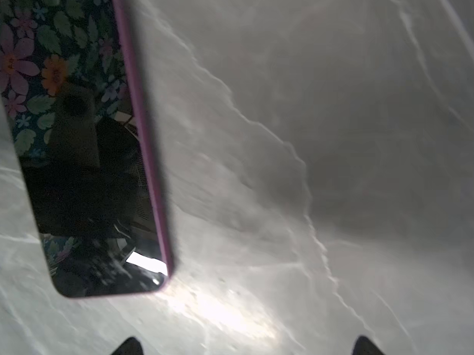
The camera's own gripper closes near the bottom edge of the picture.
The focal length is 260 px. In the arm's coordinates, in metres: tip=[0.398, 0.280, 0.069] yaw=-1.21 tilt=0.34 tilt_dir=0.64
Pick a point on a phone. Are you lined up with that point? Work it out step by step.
Phone: at (61, 47)
Spot straight below the gripper: (249, 282)
Offset right in the image ≈ -0.090 m
Offset up in the image ≈ 0.115 m
Image right, in the arm's axes = (cos(yaw), sin(yaw)) = (cos(-1.21), sin(-1.21)) = (0.353, -0.936)
Image up, in the arm's axes = (-sin(yaw), cos(yaw)) = (0.936, 0.353)
Move = offset right × image right + offset up × image up = -0.090 × (0.353, -0.936) + 0.115 × (0.936, 0.353) = (0.076, 0.125) m
New position = tip + move = (0.398, 0.280) + (0.076, 0.125) = (0.474, 0.405) m
Distance to move = √(0.076² + 0.125²) = 0.146 m
Lined up (within 0.02 m)? 0.146 ≥ 0.02, so no
